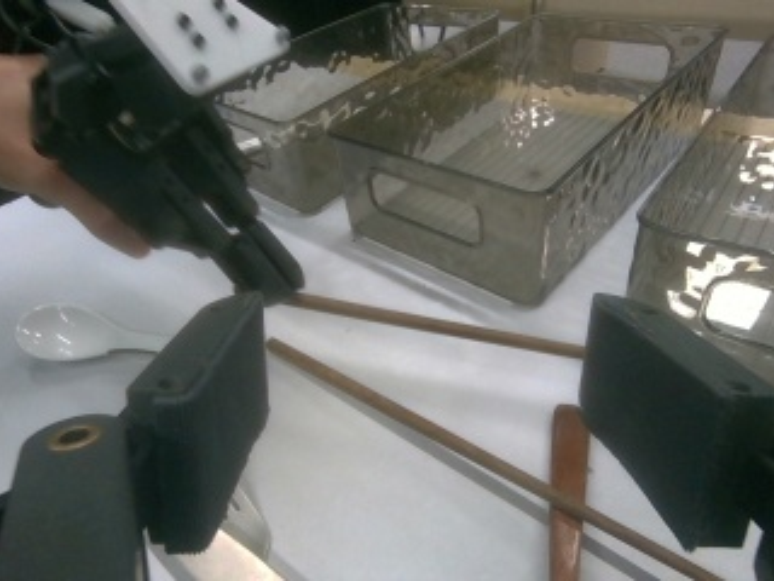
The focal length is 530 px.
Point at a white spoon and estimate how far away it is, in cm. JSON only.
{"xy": [61, 332], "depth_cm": 32.4}
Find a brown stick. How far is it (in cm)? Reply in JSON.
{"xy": [281, 349], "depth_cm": 30.0}
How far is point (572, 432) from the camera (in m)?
0.23
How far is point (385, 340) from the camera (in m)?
0.30
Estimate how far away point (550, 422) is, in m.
0.24
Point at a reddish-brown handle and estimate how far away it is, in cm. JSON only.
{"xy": [572, 439], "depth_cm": 22.8}
